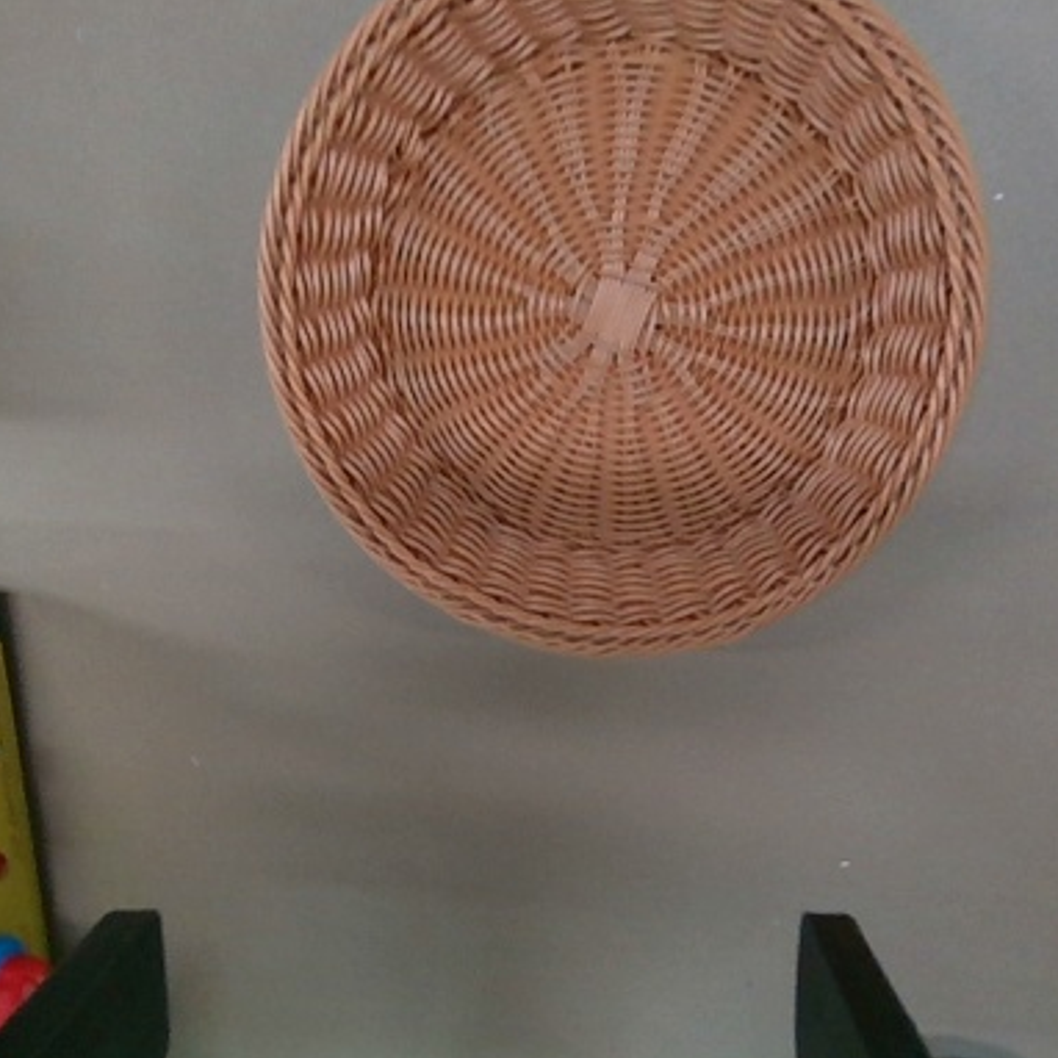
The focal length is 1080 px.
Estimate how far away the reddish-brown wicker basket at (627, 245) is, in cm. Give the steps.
Physical size: about 28.9 cm
Edge pixels: (261, 279), (984, 279)
Apparent size = 984 - 261 = 723 px
Depth = focal length * physical size / apparent size = 1080 * 28.9 / 723 = 43.2 cm
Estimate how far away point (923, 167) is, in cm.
41.3
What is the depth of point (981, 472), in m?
0.490
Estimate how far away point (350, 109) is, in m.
0.427
